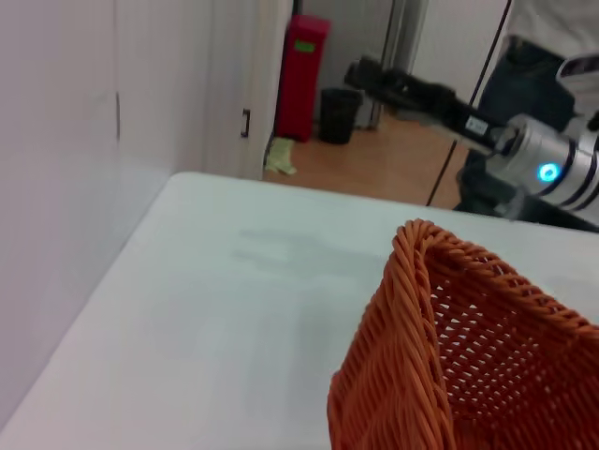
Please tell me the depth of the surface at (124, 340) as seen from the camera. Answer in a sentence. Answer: The surface at (124, 340) sits about 19.2 in away.
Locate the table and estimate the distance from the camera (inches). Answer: (234, 300), 21.9 in
